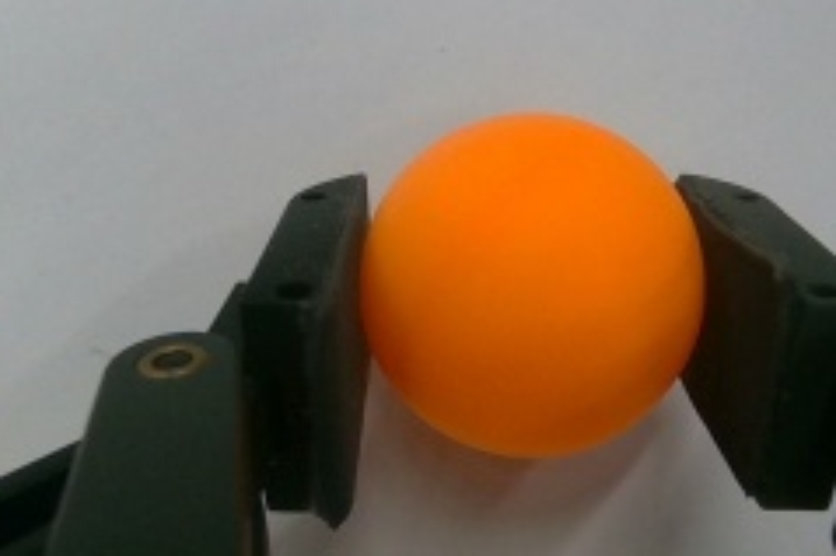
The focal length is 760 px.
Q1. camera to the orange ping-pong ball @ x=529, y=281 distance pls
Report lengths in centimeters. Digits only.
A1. 8.0

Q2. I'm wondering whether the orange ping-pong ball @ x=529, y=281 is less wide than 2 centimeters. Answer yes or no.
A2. no

